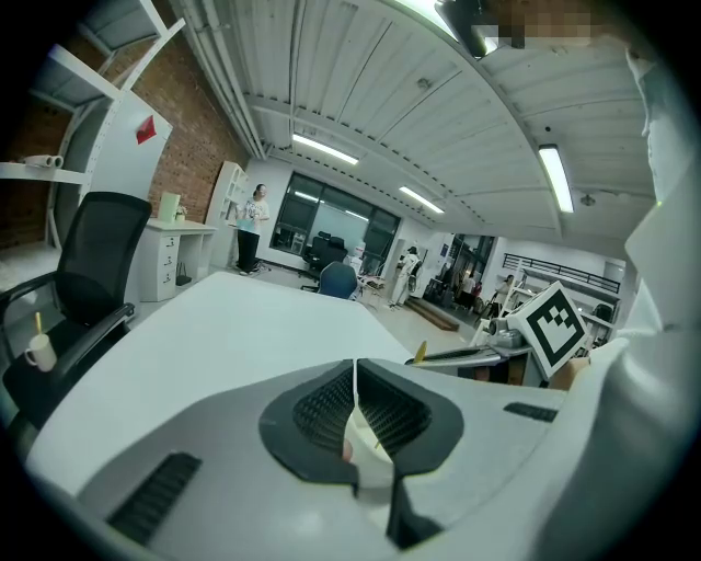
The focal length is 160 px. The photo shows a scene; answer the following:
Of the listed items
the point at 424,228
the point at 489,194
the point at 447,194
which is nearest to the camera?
the point at 489,194

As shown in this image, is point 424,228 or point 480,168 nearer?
point 480,168

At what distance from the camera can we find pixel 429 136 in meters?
1.78

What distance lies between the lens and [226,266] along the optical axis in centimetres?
264.1

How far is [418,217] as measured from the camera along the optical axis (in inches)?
187.83

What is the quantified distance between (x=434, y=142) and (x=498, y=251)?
177.43 inches

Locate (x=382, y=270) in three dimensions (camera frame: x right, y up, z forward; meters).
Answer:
(0.975, 0.258, 5.081)

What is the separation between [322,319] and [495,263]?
20.398ft

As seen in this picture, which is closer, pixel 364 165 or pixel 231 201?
pixel 231 201

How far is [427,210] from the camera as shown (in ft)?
14.47

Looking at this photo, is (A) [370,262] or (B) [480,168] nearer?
(B) [480,168]

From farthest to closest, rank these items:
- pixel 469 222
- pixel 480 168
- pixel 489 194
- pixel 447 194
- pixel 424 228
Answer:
1. pixel 424 228
2. pixel 469 222
3. pixel 447 194
4. pixel 489 194
5. pixel 480 168

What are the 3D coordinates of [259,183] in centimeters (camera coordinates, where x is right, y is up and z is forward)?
(-233.3, 240.2, 353.9)

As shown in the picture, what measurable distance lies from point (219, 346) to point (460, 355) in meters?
0.36

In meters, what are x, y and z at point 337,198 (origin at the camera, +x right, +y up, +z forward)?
(-0.381, 2.245, 4.400)

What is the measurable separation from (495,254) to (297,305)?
20.703 ft

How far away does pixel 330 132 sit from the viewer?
2.08 m

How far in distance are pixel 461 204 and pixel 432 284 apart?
2605 mm

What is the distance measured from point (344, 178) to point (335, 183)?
0.28 metres

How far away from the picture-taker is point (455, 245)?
470.3cm

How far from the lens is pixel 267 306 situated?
1.444 ft

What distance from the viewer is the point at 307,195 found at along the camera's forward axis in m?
4.18

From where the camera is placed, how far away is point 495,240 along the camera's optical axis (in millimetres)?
4411
